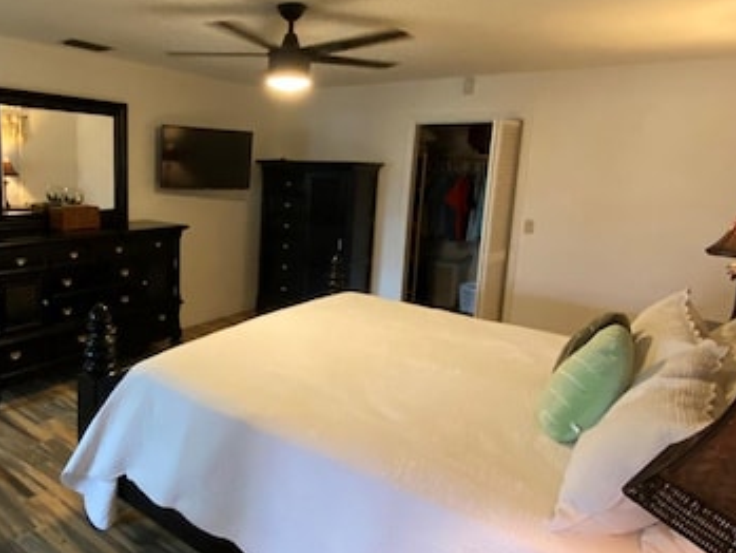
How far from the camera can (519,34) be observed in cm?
331

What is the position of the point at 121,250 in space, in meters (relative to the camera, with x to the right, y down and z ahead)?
(-1.70, -0.18, 3.65)

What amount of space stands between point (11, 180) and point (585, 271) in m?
4.08

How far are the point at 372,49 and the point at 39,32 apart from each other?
2.06m

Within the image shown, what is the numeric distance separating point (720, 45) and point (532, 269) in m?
1.84

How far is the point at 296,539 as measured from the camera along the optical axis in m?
1.76

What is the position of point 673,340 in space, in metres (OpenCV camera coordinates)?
(0.91, 0.19, 2.03)

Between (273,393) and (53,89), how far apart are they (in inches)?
109

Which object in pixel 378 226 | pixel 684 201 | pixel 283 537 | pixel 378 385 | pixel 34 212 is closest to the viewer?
pixel 283 537

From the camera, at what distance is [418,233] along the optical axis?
5.52 m

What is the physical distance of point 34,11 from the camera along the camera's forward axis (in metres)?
2.56

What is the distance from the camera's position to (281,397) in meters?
2.04

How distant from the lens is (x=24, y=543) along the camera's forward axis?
2077 mm

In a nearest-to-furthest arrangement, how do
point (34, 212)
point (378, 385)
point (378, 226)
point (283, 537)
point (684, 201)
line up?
point (283, 537) < point (378, 385) < point (34, 212) < point (684, 201) < point (378, 226)

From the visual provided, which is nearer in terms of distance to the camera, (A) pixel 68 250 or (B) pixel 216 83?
(A) pixel 68 250

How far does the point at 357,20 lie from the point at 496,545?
8.00 ft

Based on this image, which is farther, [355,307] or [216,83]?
[216,83]

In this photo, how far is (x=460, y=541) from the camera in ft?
5.04

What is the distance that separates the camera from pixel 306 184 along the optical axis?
5115 millimetres

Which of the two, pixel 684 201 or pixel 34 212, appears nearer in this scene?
pixel 34 212

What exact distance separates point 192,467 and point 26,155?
2.55 meters

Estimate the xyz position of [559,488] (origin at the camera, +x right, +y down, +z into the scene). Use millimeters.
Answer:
(484, 562, 1696)

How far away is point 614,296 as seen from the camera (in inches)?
180
